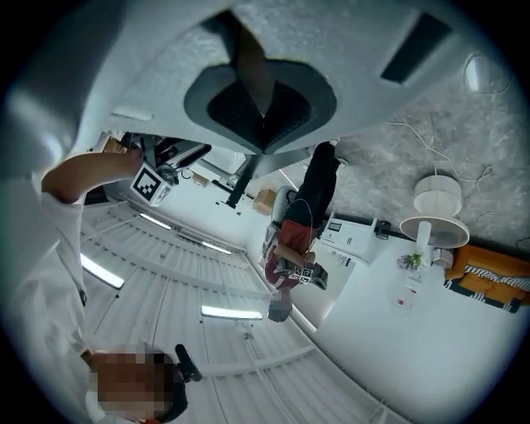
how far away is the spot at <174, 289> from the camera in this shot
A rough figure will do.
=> 7 ft
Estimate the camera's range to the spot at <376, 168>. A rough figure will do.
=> 3 ft
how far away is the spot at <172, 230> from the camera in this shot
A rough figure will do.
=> 13 ft
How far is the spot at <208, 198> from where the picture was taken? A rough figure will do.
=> 15 ft
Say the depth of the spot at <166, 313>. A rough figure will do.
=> 4 ft
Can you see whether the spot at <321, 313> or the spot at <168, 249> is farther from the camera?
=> The spot at <168, 249>
